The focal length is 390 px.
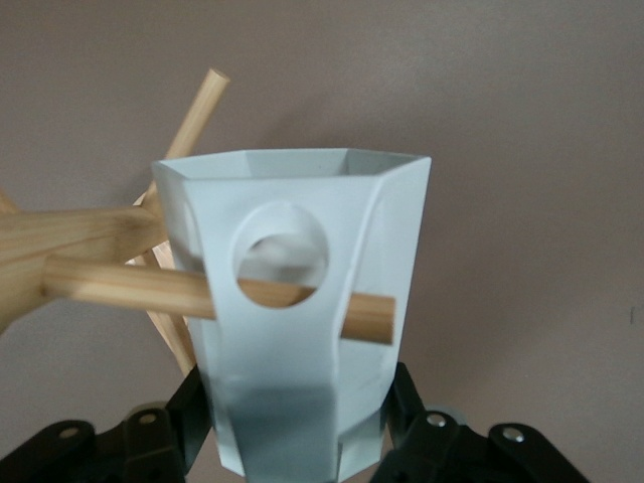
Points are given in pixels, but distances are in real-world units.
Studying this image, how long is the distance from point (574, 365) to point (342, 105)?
0.381 metres

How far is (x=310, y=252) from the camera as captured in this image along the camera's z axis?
113mm

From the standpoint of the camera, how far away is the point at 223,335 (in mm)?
112

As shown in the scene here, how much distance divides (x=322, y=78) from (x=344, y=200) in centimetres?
27.5

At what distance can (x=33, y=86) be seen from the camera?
30.3cm

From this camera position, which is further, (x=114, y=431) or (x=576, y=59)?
(x=576, y=59)

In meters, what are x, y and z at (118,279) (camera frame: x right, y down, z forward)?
(-0.049, 0.008, 0.092)

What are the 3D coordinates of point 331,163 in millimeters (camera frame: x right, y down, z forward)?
(3, -39, 186)

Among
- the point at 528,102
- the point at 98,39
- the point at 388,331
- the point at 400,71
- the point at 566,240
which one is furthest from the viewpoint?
the point at 566,240

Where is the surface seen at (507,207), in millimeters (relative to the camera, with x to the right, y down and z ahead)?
(186, -39, 395)

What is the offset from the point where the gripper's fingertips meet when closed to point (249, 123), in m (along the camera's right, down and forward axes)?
(-0.056, -0.169, 0.174)

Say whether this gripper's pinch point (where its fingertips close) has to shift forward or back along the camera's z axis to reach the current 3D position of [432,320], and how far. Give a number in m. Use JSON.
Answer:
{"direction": "forward", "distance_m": 0.229}

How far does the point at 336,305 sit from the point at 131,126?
29.0cm

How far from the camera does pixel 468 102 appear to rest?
0.374 metres

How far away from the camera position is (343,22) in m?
0.343

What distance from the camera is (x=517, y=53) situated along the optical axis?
378 millimetres

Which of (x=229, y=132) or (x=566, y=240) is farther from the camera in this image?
(x=566, y=240)

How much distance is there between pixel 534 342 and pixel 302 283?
395 millimetres

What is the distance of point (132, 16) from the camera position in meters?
0.311

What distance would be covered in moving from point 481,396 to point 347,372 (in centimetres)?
35.3

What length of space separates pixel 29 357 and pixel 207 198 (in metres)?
0.330

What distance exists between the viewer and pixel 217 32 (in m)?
0.324

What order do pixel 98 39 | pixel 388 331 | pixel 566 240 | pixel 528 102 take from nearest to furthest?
pixel 388 331, pixel 98 39, pixel 528 102, pixel 566 240

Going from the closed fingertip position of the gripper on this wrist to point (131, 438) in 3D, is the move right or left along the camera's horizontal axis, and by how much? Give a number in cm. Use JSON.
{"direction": "left", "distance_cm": 4.1}

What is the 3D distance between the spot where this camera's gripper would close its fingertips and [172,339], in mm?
209

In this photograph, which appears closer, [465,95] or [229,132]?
[229,132]

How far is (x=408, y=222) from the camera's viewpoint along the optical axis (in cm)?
12.4
